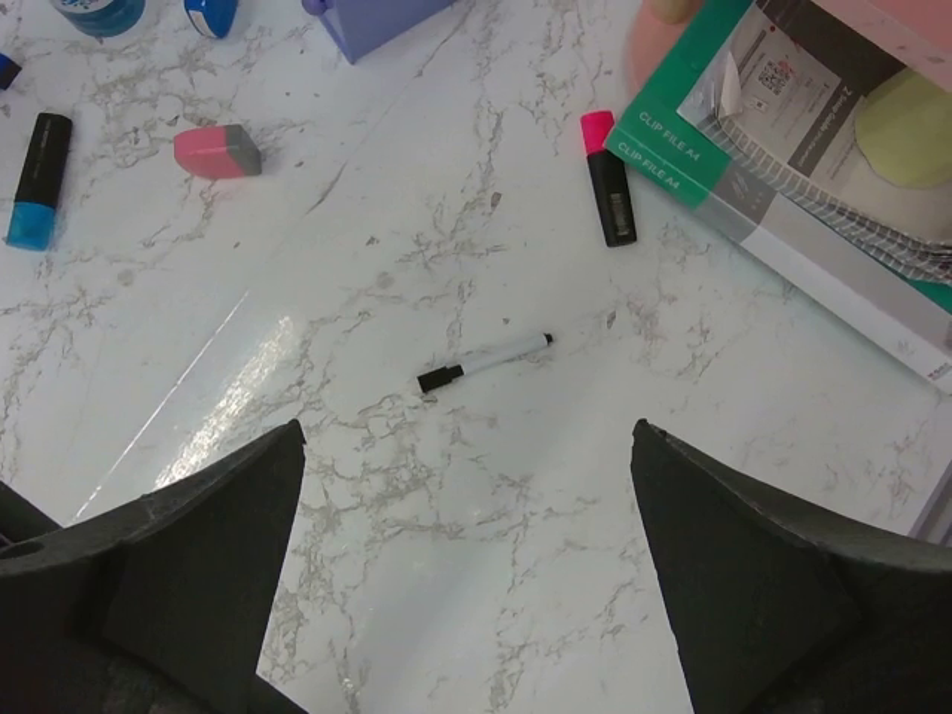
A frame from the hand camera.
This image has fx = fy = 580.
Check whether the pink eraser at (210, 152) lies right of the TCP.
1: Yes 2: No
2
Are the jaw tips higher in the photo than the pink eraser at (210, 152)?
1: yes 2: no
2
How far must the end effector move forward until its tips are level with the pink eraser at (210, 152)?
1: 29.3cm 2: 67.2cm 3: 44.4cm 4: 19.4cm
1
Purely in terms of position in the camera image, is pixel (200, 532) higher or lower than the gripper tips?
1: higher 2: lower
2
